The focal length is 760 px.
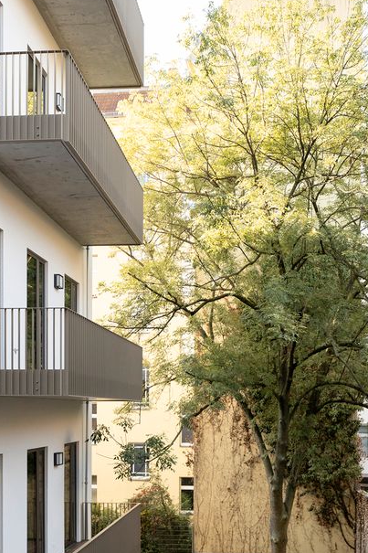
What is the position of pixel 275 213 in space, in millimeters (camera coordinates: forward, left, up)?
(15007, -1812, 1251)

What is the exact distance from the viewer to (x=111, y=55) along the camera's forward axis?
13.2 metres

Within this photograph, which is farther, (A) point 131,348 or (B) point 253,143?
(B) point 253,143

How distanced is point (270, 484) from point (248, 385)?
2768 mm

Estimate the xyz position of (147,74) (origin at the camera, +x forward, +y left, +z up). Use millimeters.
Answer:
(19409, 932, 5161)

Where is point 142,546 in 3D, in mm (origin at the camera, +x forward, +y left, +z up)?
(22984, 1225, -8068)

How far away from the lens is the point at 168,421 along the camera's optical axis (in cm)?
2595

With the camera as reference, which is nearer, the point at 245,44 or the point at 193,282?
the point at 245,44

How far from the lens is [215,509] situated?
23.0 metres

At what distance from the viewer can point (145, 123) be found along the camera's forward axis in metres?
18.9

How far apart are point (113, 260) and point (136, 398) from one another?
541 inches

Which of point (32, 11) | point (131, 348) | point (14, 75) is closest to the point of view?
point (14, 75)

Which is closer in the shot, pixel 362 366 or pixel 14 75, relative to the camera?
pixel 14 75

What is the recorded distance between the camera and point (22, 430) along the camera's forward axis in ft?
33.1

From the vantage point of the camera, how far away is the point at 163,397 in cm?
2603

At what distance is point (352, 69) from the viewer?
16558 mm

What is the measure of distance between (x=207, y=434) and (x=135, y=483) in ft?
12.3

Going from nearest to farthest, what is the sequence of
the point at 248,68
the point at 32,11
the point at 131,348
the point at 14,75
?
the point at 14,75, the point at 32,11, the point at 131,348, the point at 248,68

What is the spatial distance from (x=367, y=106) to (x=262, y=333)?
5.43 m

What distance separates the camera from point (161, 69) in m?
19.1

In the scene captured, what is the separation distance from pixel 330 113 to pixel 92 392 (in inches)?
359

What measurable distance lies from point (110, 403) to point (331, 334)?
11.4m

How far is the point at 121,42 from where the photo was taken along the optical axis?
12.5 m
